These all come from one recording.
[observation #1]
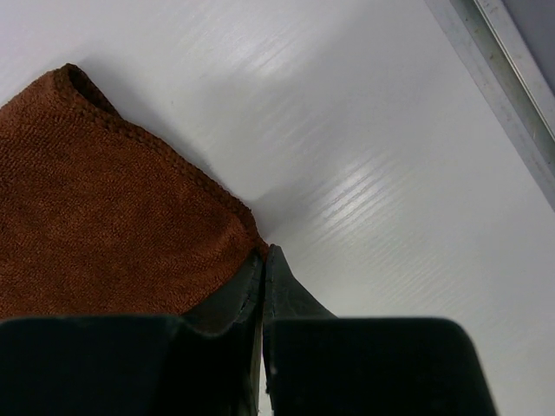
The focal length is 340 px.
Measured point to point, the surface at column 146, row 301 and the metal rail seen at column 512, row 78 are 209 mm apart.
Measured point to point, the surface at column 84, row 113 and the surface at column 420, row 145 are 143 mm apart.
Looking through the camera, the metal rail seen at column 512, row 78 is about 165 mm away.
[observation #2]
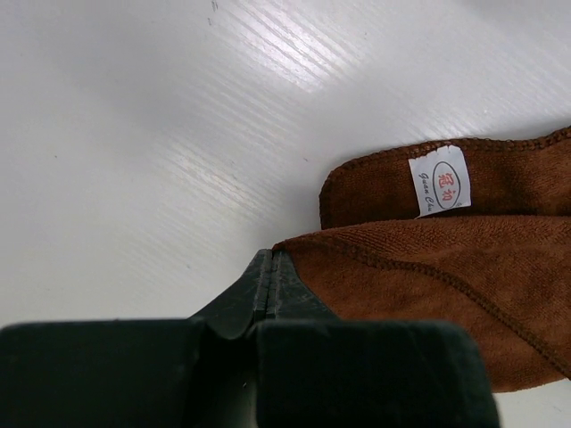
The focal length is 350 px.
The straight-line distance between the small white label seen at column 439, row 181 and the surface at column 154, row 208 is 150 mm.
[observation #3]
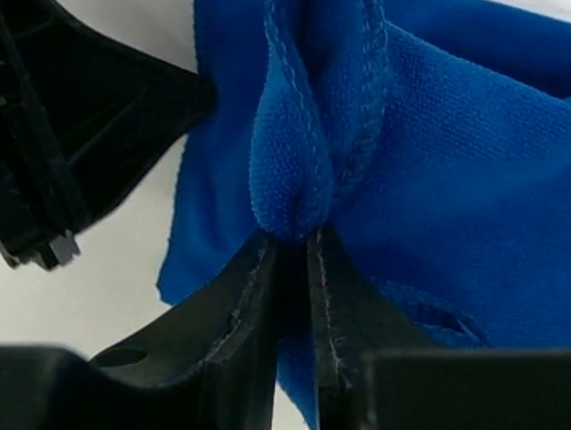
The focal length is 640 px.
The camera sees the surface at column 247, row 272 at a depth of 115 mm.
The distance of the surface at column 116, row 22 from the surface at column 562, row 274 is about 197 mm.
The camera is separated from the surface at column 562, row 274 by 209 mm.
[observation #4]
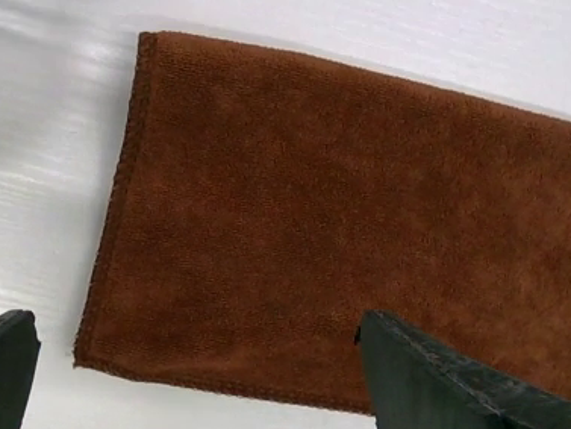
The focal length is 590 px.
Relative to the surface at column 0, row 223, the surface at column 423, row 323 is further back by 47 mm.
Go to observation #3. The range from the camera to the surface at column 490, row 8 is 208 mm.
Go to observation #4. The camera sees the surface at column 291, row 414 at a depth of 270 mm.
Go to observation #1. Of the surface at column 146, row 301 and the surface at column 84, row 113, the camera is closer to the surface at column 84, row 113.
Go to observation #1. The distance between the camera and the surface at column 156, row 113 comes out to 144 mm.
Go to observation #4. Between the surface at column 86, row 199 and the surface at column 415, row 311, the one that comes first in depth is the surface at column 86, row 199.
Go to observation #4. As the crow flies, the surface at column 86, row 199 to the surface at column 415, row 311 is 150 mm.
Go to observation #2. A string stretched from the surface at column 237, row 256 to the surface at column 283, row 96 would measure 90 mm.
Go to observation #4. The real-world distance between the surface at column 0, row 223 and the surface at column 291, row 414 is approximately 153 mm.
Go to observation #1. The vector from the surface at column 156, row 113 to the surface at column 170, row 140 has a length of 12 mm.
